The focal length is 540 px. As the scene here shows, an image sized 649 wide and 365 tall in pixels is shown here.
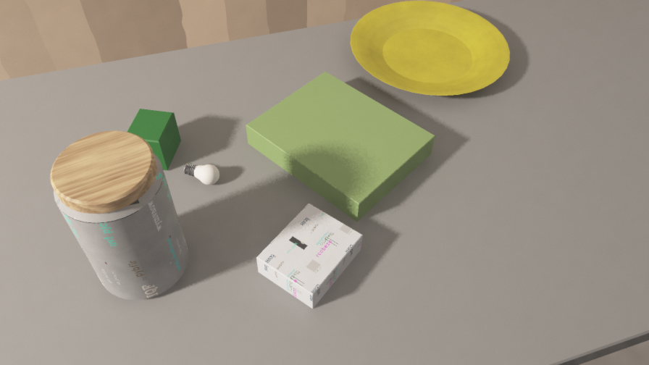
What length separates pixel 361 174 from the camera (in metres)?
0.599

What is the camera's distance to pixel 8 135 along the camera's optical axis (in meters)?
0.673

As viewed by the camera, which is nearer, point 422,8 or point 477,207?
point 477,207

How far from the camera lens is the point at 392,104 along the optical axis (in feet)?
2.373

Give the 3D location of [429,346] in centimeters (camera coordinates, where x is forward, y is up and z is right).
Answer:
(50.5, -15.2, 9.8)

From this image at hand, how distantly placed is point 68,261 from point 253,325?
0.678 ft

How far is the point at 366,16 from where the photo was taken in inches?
32.20

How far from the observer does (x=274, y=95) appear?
2.398ft

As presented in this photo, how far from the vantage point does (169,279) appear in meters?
0.525

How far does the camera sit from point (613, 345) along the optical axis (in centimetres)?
51.2

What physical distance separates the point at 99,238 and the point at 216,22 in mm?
569

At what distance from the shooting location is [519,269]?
22.11 inches

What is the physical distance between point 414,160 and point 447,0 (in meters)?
0.536

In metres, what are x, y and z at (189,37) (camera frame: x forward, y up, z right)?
(0.923, 0.246, -0.229)

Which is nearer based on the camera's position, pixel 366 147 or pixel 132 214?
pixel 132 214

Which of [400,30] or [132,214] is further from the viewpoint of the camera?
[400,30]

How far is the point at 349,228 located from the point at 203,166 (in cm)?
18.4

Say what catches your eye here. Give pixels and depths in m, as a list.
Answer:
- plate [429,48]: 0.800 m
- box [309,254]: 0.535 m
- block [158,133]: 0.610 m
